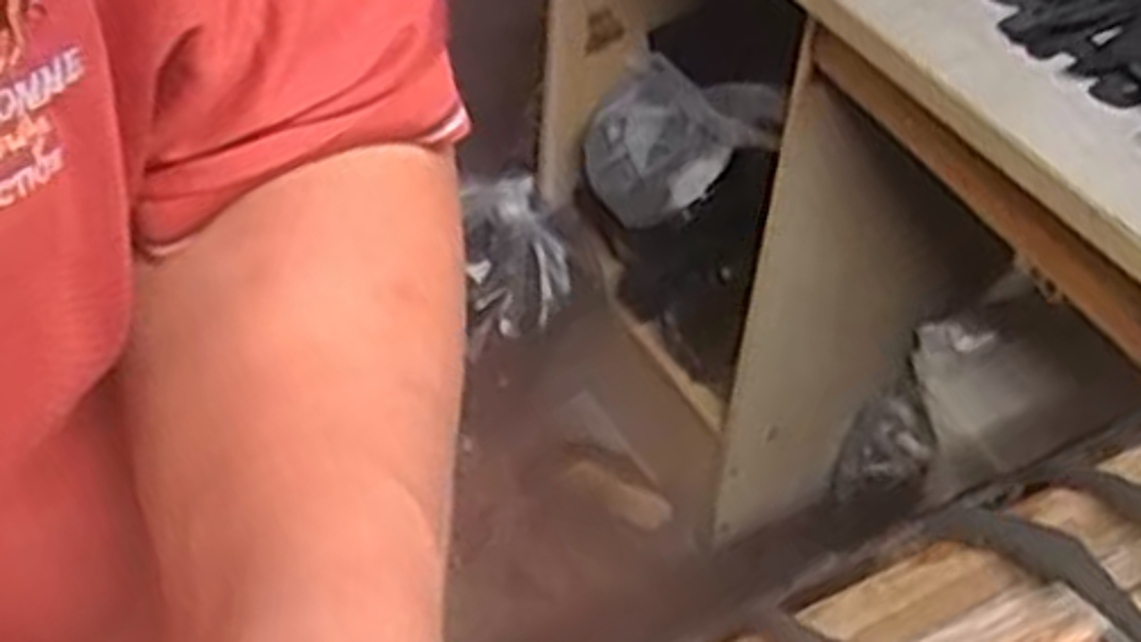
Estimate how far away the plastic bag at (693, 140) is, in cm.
145.5
